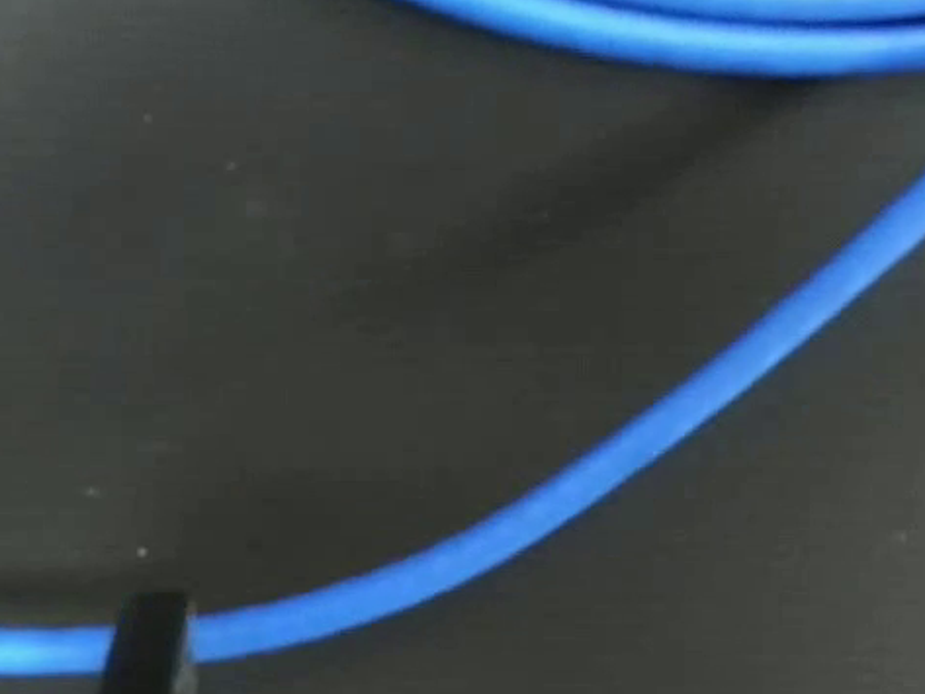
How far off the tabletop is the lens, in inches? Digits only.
7.0
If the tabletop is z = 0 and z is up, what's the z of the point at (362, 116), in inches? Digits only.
0.0
